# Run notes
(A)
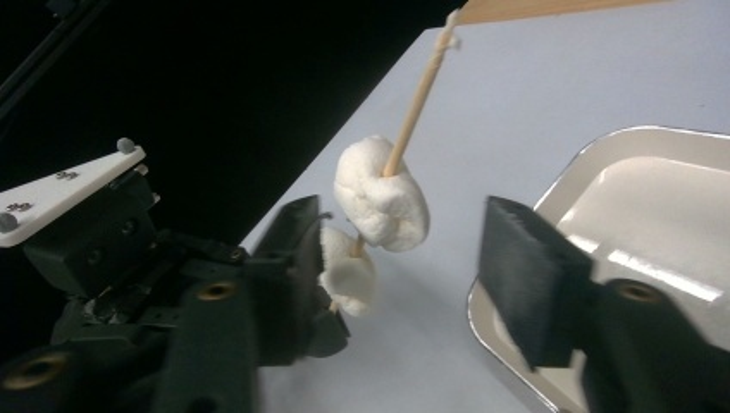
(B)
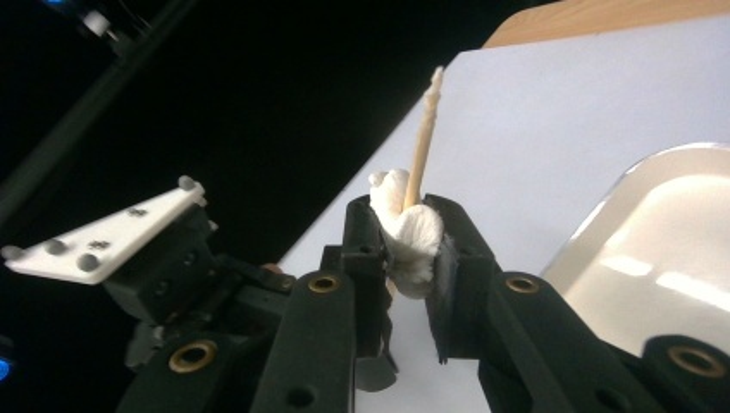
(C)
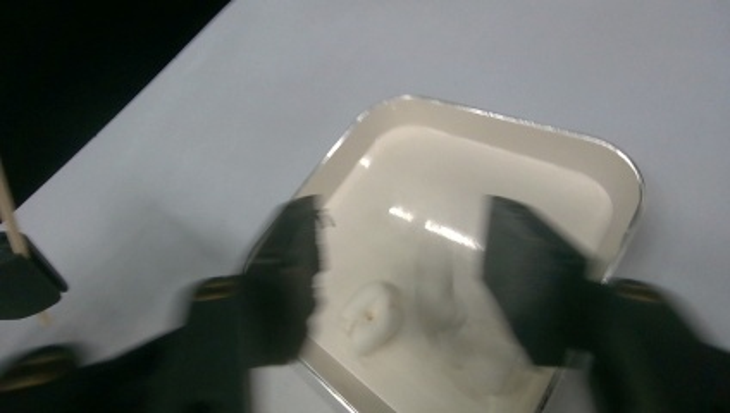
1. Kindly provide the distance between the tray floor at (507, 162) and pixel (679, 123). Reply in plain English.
Taking depth into account, the tray floor at (507, 162) and pixel (679, 123) are 7.8cm apart.
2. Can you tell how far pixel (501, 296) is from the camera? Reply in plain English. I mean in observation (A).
The depth of pixel (501, 296) is 8.8cm.
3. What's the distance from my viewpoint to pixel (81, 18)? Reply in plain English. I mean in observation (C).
The depth at pixel (81, 18) is 55.8cm.
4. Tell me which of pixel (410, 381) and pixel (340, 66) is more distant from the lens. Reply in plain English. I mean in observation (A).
Of the two, pixel (410, 381) and pixel (340, 66), the farther is pixel (340, 66).
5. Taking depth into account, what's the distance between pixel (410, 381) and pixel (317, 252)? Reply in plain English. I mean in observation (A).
Measured in 3D, the distance from pixel (410, 381) to pixel (317, 252) is 16.5cm.
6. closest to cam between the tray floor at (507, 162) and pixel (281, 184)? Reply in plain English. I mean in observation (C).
Comparing the tray floor at (507, 162) and pixel (281, 184), the smaller distance from the camera belongs to the tray floor at (507, 162).
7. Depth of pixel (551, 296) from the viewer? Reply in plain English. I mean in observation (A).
From the lens, pixel (551, 296) is about 6.9cm away.
